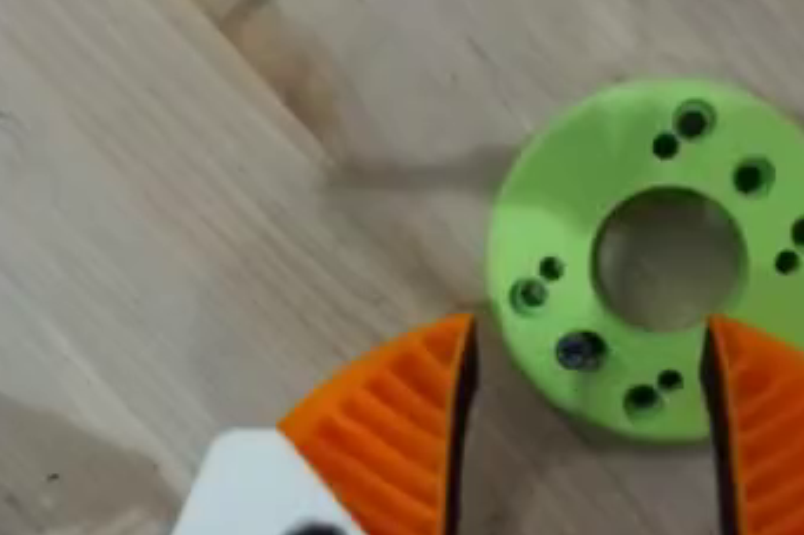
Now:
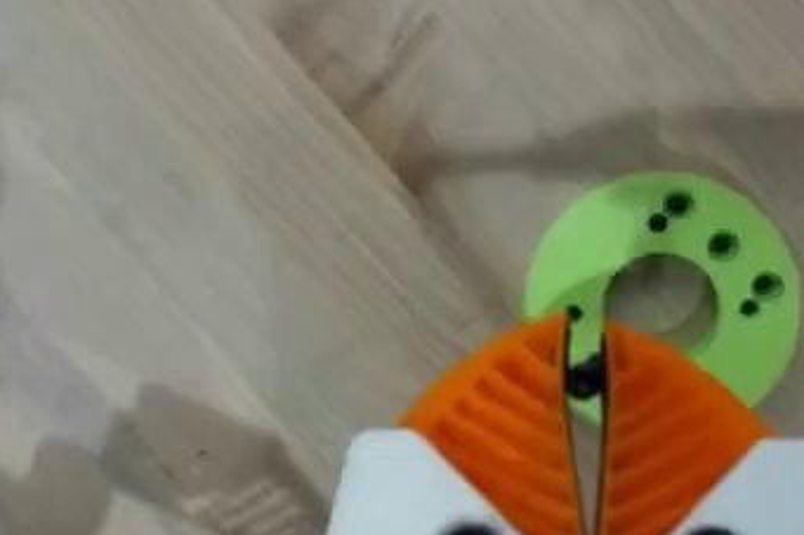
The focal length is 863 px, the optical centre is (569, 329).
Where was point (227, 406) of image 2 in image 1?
[83, 415]
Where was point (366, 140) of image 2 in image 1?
[248, 63]
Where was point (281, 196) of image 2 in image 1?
[142, 140]
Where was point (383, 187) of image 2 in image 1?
[272, 124]
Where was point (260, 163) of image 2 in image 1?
[113, 98]
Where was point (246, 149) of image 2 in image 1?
[95, 80]
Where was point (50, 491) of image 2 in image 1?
out of view
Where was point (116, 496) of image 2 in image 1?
out of view
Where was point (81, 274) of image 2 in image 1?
out of view
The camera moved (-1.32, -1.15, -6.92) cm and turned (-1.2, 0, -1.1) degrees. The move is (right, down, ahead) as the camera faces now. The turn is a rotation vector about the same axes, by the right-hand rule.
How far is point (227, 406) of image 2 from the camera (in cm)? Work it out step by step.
Same point in image 1: (83, 415)
Lens distortion: small
Corrected for the turn = (83, 415) rotated by (1.2, 0, 1.1) degrees = (82, 387)
Parallax in x = 82 - 227 = -145 px
Pixels from centre = 82 - 569 = -487 px
Depth = (focal length · move right - pixels from centre · move ahead) / parallax = (863 · (-1.32) - (-487) · (-6.92)) / (-145) = (-1139.16 - 3370.04) / (-145) = -4509.2 / (-145) = 31.1 cm
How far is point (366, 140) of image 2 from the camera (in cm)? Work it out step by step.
Same point in image 1: (248, 63)
Lens distortion: small
Corrected for the turn = (248, 63) rotated by (1.2, 0, 1.1) degrees = (251, 37)
Parallax in x = 251 - 366 = -115 px
Pixels from centre = 251 - 569 = -318 px
Depth = (focal length · move right - pixels from centre · move ahead) / parallax = (863 · (-1.32) - (-318) · (-6.92)) / (-115) = (-1139.16 - 2200.56) / (-115) = -3339.72 / (-115) = 29.0 cm
